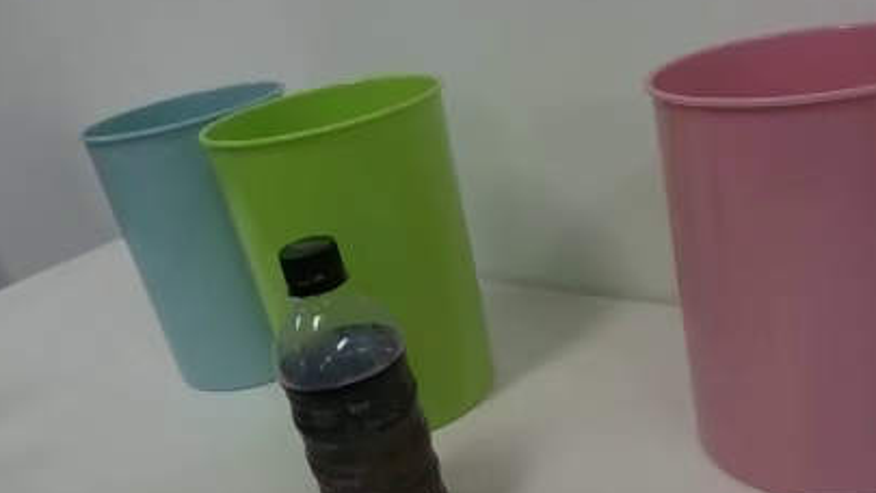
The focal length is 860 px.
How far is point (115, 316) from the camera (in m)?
0.92
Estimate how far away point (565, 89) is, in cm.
66.8
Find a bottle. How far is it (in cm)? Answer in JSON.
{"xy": [349, 385], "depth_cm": 42.5}
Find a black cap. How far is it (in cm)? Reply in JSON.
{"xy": [314, 264], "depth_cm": 41.4}
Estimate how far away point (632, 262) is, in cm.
70.7
